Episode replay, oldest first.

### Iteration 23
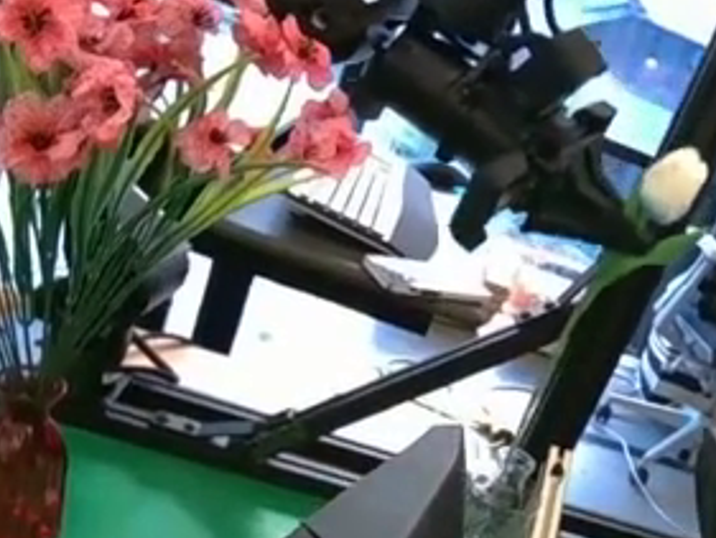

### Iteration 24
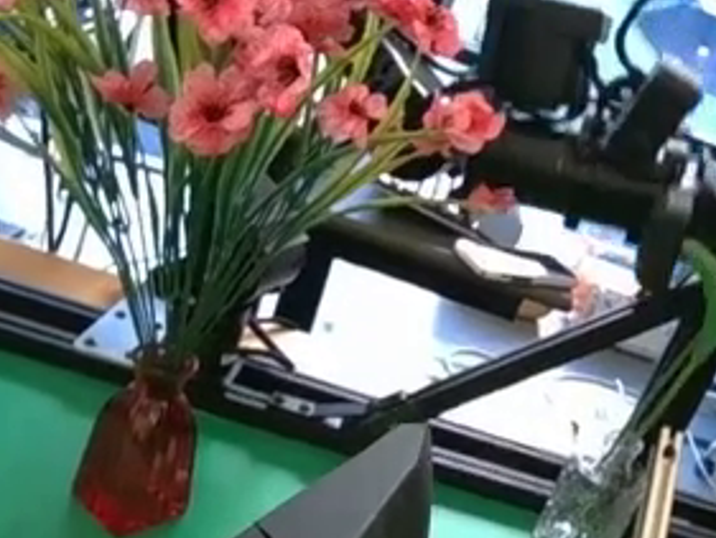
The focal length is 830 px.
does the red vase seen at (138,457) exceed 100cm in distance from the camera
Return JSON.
{"estimate": false}

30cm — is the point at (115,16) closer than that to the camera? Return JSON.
{"estimate": false}

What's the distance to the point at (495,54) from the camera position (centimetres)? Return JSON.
{"estimate_cm": 49.3}

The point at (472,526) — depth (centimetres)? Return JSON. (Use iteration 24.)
{"estimate_cm": 61.4}

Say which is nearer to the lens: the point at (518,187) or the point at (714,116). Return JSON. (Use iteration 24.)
{"estimate": "point at (518,187)"}

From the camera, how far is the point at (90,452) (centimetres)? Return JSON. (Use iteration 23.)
{"estimate_cm": 63.8}

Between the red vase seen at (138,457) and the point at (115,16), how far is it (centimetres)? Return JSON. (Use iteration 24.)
{"estimate_cm": 25.9}

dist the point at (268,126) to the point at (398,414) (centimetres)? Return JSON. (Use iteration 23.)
{"estimate_cm": 43.0}

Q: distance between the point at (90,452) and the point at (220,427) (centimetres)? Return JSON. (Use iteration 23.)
{"estimate_cm": 9.3}

